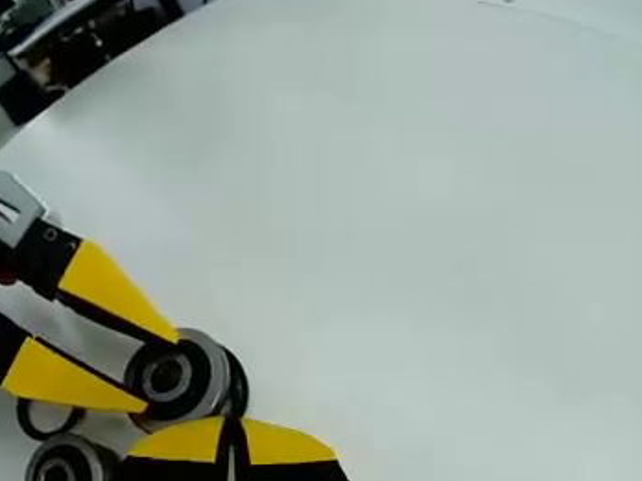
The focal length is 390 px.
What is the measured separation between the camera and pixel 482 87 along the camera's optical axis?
0.23 m

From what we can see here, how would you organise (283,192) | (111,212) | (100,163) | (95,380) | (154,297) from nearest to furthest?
(95,380) < (154,297) < (283,192) < (111,212) < (100,163)

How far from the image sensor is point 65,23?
16.68 inches

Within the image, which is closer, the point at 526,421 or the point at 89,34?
the point at 526,421

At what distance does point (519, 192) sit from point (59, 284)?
0.19 m

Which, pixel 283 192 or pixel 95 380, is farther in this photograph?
pixel 283 192

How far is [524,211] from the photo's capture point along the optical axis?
161 mm

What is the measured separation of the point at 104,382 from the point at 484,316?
5.26 inches

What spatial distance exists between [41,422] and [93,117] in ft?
1.08

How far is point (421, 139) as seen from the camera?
20.6 centimetres

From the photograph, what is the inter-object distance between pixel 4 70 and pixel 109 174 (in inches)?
129.64

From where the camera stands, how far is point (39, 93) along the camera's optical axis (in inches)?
95.82

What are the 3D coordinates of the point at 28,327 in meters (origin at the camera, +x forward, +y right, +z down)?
(0.169, -0.160, 0.052)

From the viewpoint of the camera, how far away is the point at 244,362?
0.14 metres

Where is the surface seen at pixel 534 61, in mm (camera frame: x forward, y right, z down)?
(242, 169, -128)

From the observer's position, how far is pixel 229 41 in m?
0.39

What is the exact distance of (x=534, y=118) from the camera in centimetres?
19.9

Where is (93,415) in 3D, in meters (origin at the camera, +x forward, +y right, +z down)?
(0.132, -0.091, 0.076)

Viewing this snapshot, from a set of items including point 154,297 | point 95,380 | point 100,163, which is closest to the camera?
point 95,380

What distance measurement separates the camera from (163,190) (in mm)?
224

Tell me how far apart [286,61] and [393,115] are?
0.14 metres

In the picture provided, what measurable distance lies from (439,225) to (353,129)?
0.09 metres

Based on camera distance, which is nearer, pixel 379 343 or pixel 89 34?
pixel 379 343
